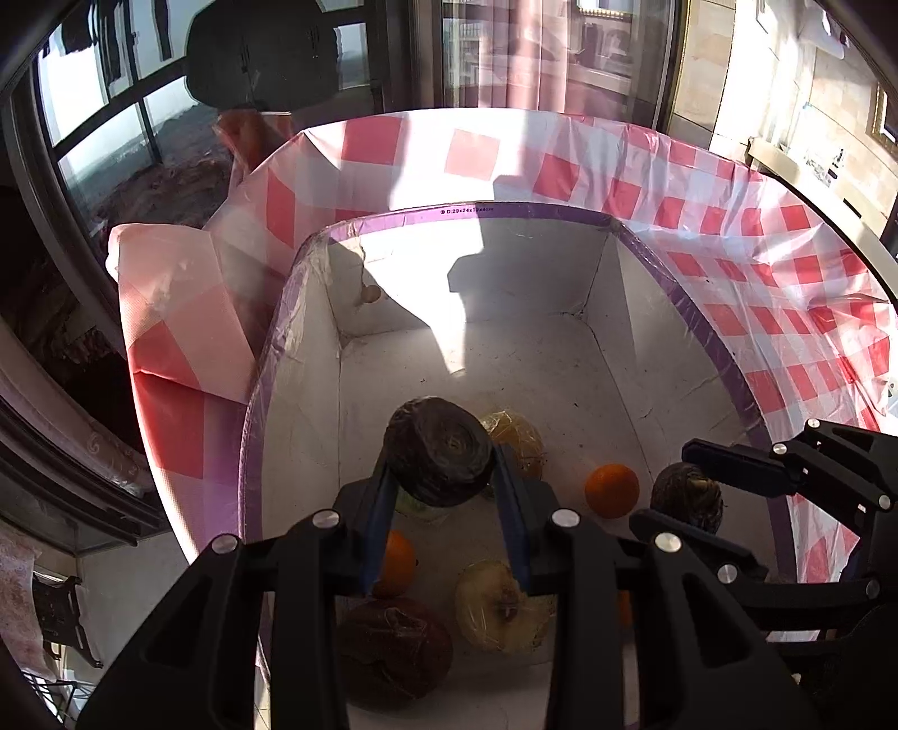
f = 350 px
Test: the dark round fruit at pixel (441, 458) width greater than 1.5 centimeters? yes
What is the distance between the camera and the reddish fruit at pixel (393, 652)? 12.5 centimeters
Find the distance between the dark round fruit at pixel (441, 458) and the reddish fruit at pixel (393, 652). 11.5 centimeters
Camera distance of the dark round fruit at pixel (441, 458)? 10.1 centimeters
